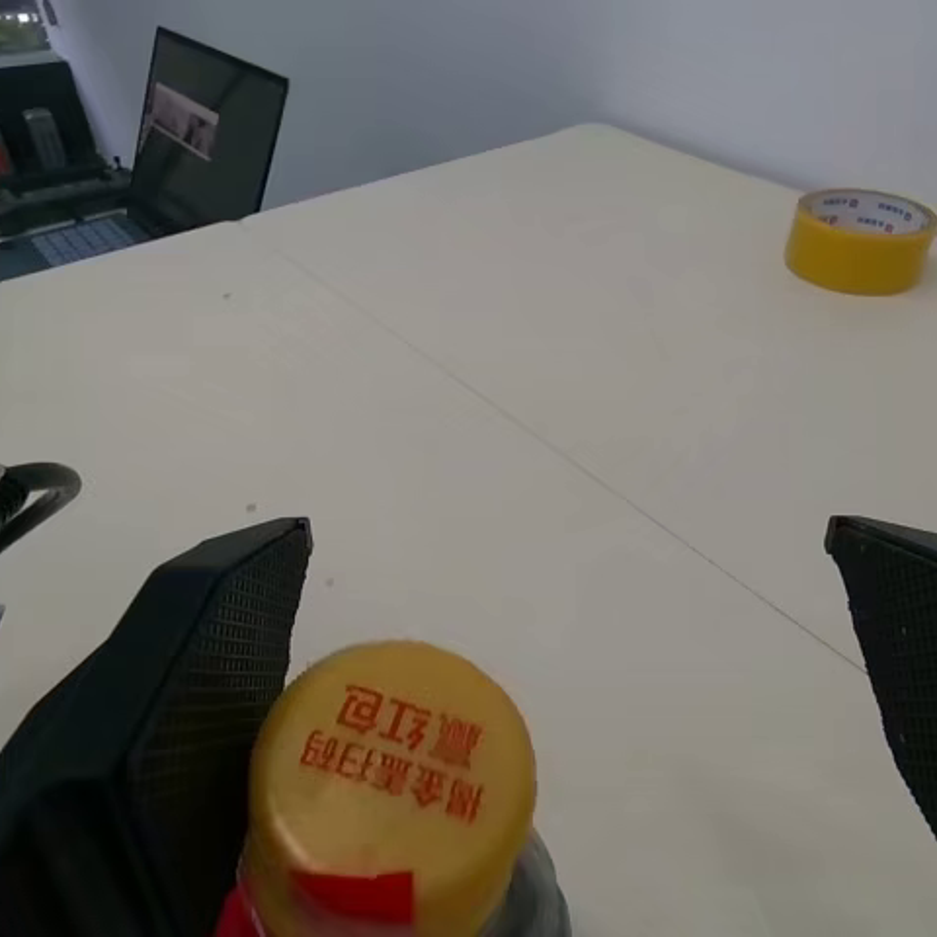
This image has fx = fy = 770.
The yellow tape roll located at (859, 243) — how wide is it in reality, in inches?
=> 3.2 inches or so.
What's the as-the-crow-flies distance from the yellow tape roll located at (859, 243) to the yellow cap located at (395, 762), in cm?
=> Straight line: 48.6 centimeters.
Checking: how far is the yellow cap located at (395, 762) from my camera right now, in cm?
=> 7.3 centimeters or so.
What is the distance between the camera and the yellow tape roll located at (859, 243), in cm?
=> Looks like 46.6 centimeters.
